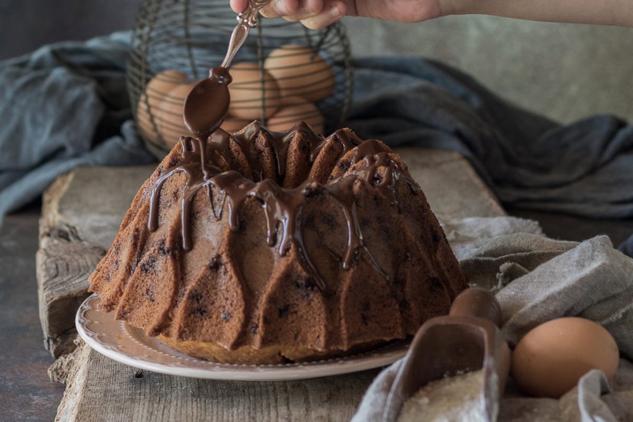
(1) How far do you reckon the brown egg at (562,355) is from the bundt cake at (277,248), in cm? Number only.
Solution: 17.4
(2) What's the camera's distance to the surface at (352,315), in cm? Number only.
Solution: 72.6
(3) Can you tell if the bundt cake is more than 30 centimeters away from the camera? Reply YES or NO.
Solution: YES.
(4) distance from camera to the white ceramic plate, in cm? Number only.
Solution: 72.2
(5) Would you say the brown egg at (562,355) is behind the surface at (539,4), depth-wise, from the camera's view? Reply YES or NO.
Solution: NO.
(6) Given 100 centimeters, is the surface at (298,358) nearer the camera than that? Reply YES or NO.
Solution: YES.
